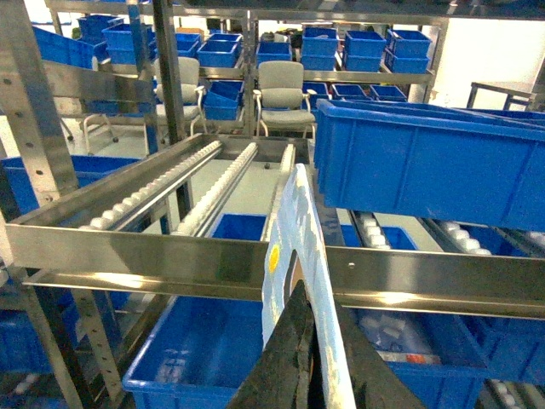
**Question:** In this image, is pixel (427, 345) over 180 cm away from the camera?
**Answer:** Nope

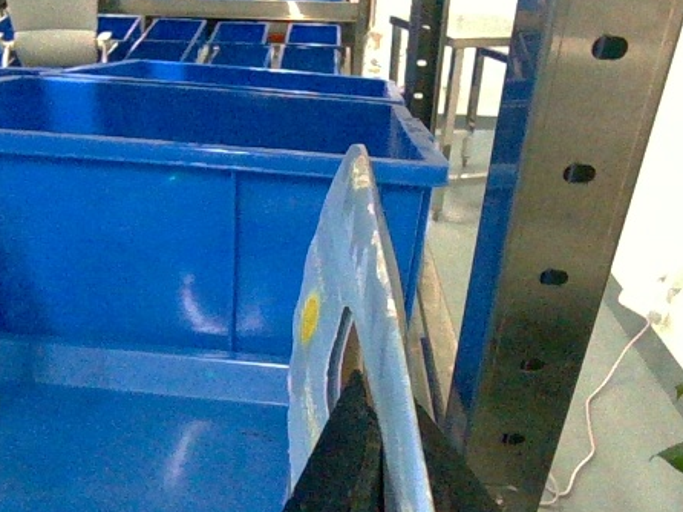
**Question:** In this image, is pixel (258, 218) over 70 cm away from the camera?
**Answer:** Nope

